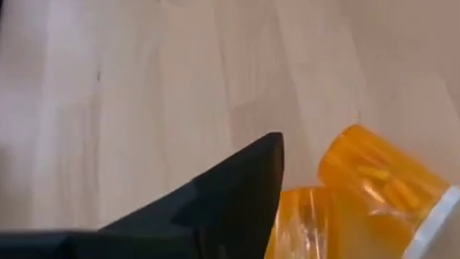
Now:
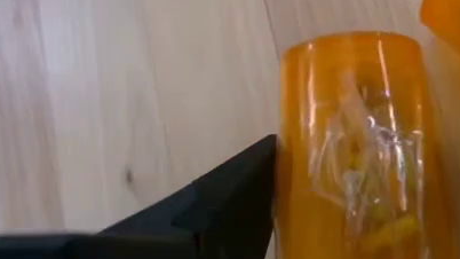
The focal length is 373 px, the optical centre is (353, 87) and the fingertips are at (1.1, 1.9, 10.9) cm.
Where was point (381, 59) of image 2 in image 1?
[311, 199]
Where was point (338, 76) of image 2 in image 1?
[290, 208]
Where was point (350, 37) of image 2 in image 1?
[298, 189]
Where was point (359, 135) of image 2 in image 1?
[296, 238]
